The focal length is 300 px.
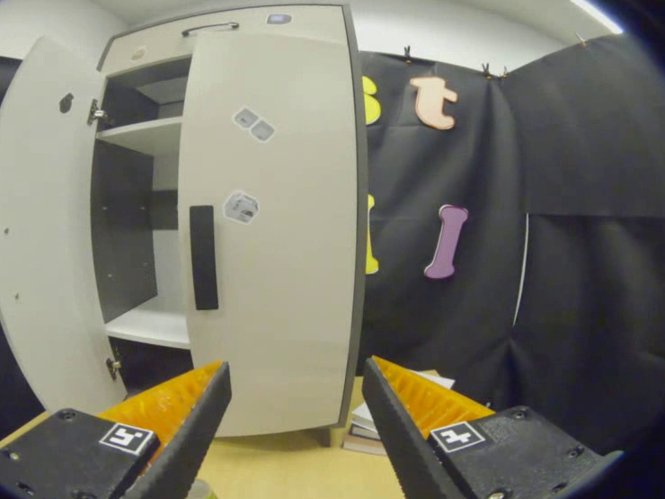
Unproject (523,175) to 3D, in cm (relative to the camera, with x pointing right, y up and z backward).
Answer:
(77.6, 32.7, -92.9)

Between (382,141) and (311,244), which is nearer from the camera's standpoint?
(311,244)

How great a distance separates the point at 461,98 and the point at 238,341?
1209mm

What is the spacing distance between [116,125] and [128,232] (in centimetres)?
28.7

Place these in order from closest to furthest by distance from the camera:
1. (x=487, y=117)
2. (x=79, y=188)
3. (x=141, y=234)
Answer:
(x=79, y=188) → (x=141, y=234) → (x=487, y=117)

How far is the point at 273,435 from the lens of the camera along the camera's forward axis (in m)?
0.55

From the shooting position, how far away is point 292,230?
1.327ft

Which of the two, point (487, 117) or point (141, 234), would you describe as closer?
point (141, 234)

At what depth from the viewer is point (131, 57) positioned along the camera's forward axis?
33.8 centimetres

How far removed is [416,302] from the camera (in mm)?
1020

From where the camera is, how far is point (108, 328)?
0.45m

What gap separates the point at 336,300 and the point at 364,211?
159mm

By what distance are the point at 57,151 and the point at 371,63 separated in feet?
3.62

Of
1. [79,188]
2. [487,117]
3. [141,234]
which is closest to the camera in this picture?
[79,188]

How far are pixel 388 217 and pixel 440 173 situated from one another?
278 mm

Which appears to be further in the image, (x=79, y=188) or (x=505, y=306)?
(x=505, y=306)

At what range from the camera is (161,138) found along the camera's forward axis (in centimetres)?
48.2

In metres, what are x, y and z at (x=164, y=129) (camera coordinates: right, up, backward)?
(-0.308, 0.262, -0.431)

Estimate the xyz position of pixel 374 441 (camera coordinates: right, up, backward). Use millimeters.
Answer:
(118, -498, -521)

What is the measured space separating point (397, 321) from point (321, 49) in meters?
0.97

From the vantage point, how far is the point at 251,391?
0.42 metres

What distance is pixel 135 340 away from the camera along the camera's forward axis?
45.5 centimetres

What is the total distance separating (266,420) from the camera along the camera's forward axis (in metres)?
0.45
